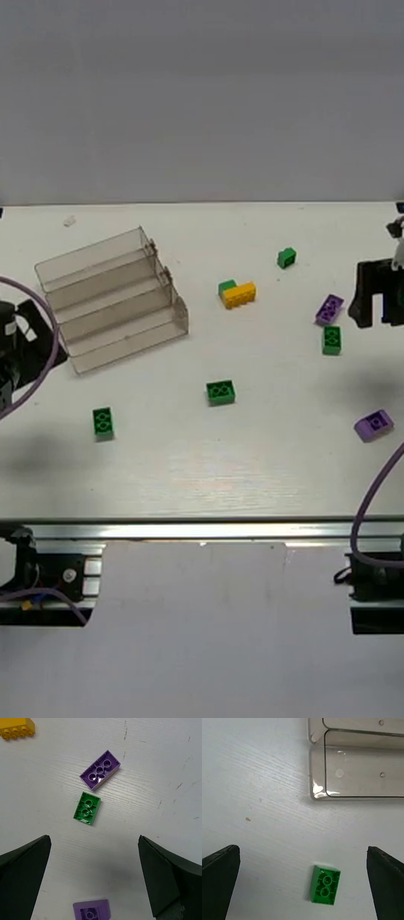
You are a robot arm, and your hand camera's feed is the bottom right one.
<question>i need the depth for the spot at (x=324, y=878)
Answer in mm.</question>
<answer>About 308 millimetres from the camera.</answer>
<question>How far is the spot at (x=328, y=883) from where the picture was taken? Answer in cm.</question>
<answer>30.6 centimetres, roughly.</answer>
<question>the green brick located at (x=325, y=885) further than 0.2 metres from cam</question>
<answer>Yes</answer>
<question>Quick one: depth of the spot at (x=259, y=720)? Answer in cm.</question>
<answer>The spot at (x=259, y=720) sits about 30.8 centimetres away.</answer>
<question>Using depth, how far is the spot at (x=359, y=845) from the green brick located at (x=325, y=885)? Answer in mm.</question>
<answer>roughly 81 millimetres</answer>
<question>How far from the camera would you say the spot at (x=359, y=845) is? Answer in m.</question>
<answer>Maybe 0.341 metres.</answer>
